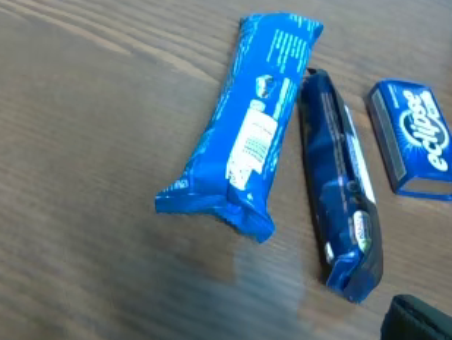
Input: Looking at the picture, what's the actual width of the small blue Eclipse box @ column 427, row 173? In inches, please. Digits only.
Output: 1.7
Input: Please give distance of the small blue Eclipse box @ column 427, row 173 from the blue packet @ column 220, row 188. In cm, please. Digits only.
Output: 13.2
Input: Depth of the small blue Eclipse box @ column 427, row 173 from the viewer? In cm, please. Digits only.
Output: 26.5
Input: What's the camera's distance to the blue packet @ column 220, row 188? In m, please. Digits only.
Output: 0.217
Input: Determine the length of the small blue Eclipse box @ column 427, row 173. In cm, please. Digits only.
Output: 8.2
